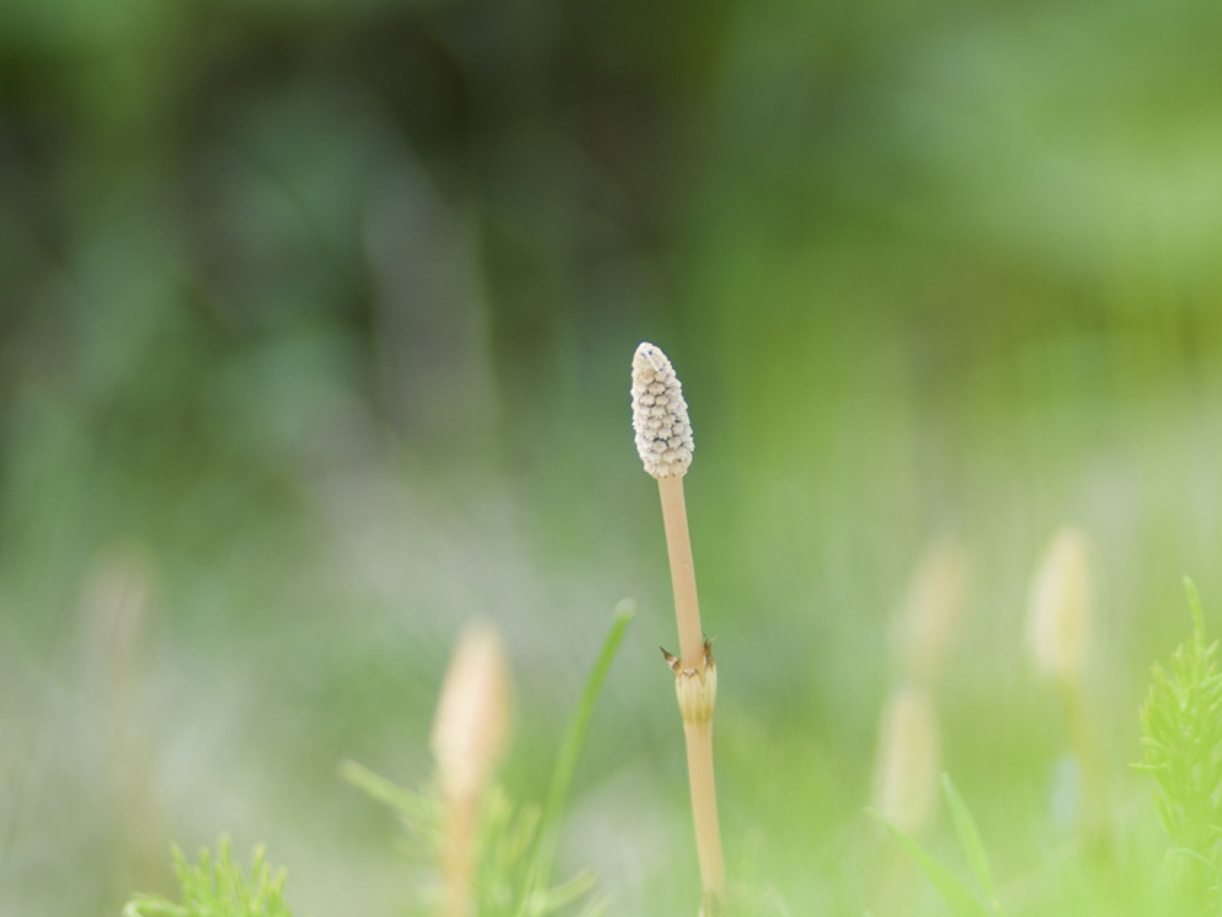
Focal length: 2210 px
To fit around the green leaf seen at (x=585, y=712), the fingers should spread 0.003 m.
The span of the pale cone-shaped spore head seen at (x=472, y=713) from edge to edge is 0.013 m.
The estimate for the length of the pale cone-shaped spore head seen at (x=472, y=713) is 0.031 m.
